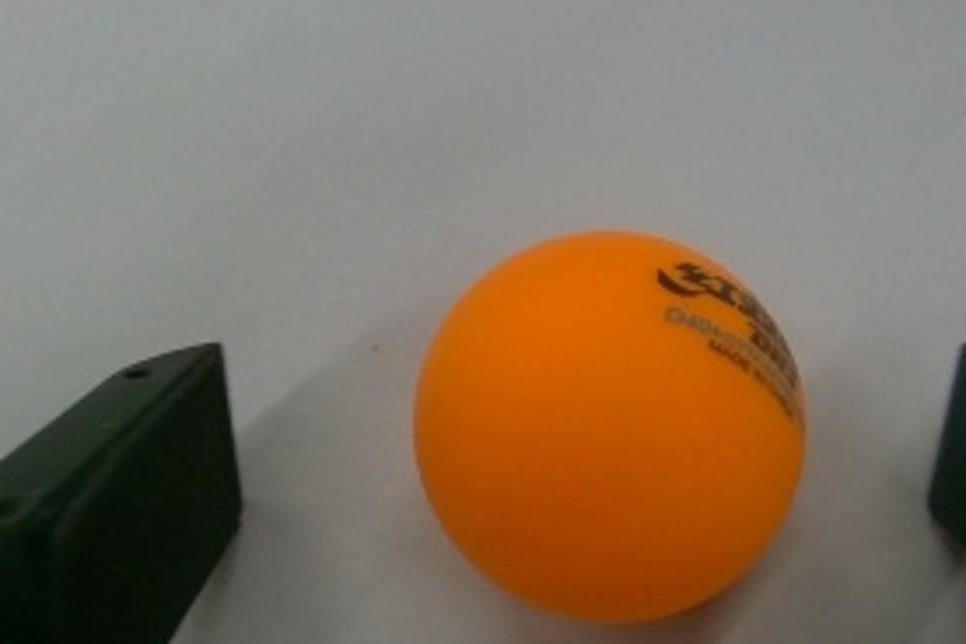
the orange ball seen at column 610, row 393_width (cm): 3.7
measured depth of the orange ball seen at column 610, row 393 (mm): 66
